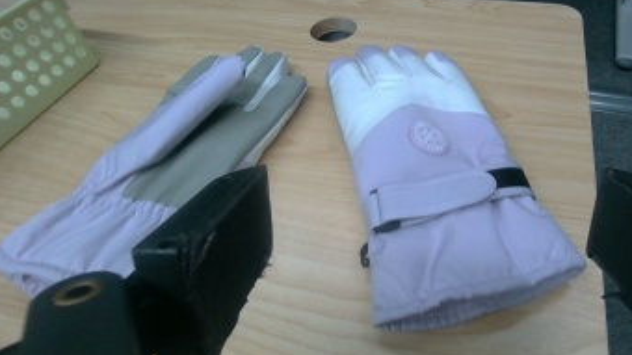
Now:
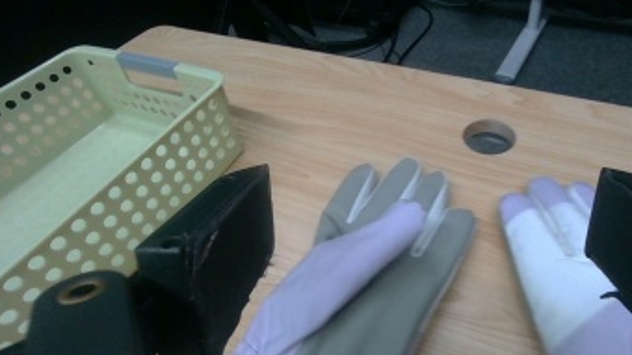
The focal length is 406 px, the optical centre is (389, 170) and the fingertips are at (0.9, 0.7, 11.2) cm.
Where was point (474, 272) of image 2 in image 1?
[307, 124]
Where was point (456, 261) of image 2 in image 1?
[285, 111]
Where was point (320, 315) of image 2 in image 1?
[148, 152]
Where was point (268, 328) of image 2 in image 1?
[104, 170]
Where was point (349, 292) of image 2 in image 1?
[174, 131]
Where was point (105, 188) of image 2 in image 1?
out of view
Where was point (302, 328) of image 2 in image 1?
[132, 164]
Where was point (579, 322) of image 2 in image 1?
[371, 126]
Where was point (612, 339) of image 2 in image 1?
[393, 130]
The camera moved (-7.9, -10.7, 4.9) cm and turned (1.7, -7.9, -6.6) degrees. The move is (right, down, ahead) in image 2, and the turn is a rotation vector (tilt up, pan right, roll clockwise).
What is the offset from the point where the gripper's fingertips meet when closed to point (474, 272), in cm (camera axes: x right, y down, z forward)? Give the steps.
Same point in image 1: (307, 124)
Lens distortion: small
Without the rotation = (307, 124) rotated by (-1.7, 7.9, 6.6) degrees = (369, 131)
Shift in y = 131 - 272 = -141 px
Pixels from centre = 131 - 170 = -39 px
Depth = (focal length * move down - pixels from centre * move ahead) / shift = (406 * (-10.7) - (-39) * 4.9) / (-141) = (-4344.2 - (-191.1)) / (-141) = -4153.1 / (-141) = 29.5 cm
Right of the camera = (x - centre x) * depth / focal length = (474 - 389) * 29.5 / 406 = 6.2 cm
Down from the camera = (y - centre y) * depth / focal length = (272 - 170) * 29.5 / 406 = 7.4 cm
From the fingertips = (right, down, depth) - fingertips = (6.2, 7.4, 29.5) - (0.9, 0.7, 11.2) = (5.3, 6.7, 18.3) cm
Between the fingers? no
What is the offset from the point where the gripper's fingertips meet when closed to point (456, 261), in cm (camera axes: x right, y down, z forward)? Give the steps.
Same point in image 1: (285, 111)
Lens distortion: small
Without the rotation = (285, 111) rotated by (-1.7, 7.9, 6.6) degrees = (350, 116)
Shift in y = 116 - 261 = -145 px
Pixels from centre = 116 - 170 = -54 px
Depth = (focal length * move down - pixels from centre * move ahead) / shift = (406 * (-10.7) - (-54) * 4.9) / (-145) = (-4344.2 - (-264.6)) / (-145) = -4079.6 / (-145) = 28.1 cm
Right of the camera = (x - centre x) * depth / focal length = (456 - 389) * 28.1 / 406 = 4.6 cm
Down from the camera = (y - centre y) * depth / focal length = (261 - 170) * 28.1 / 406 = 6.3 cm
From the fingertips = (right, down, depth) - fingertips = (4.6, 6.3, 28.1) - (0.9, 0.7, 11.2) = (3.7, 5.6, 16.9) cm
Between the fingers? no
